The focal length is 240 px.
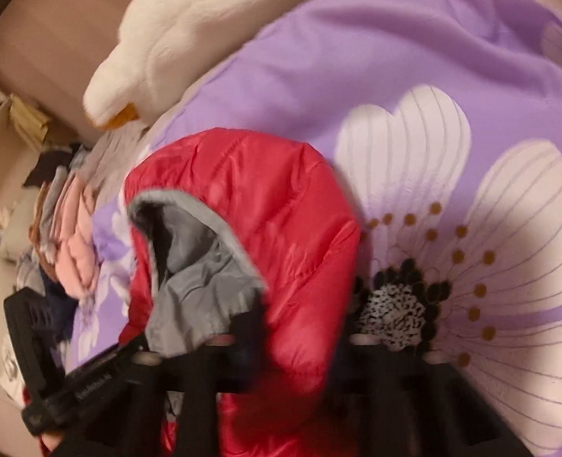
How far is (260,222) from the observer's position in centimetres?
10.3

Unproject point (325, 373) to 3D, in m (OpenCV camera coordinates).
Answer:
(0.015, 0.050, 0.071)

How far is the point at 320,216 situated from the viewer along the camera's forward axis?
0.097 metres

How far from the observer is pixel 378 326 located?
86 millimetres

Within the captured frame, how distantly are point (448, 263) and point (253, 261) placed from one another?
0.272ft

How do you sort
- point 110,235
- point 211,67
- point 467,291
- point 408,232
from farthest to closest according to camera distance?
point 110,235, point 211,67, point 408,232, point 467,291

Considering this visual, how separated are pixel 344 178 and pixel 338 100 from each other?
0.049m

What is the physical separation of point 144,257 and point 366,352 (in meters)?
0.166

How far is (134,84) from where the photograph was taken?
0.726ft

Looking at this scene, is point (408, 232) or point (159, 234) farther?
point (159, 234)

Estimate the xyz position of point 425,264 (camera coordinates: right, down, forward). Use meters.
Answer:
(0.059, 0.014, 0.085)

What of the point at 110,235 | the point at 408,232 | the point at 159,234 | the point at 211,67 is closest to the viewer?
the point at 408,232

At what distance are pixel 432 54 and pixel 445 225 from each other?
0.098 meters

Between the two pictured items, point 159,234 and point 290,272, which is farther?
point 159,234

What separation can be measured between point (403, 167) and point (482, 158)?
44 mm

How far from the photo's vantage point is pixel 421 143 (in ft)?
0.346

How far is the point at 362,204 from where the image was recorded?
11.6cm

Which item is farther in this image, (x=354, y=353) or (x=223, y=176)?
(x=223, y=176)

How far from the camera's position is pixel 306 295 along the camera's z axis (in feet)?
0.276

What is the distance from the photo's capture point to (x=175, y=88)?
9.13 inches

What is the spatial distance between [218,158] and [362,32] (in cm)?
10.8

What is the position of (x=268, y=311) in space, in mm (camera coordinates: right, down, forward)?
(-5, 33, 94)

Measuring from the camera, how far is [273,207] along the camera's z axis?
4.09 inches
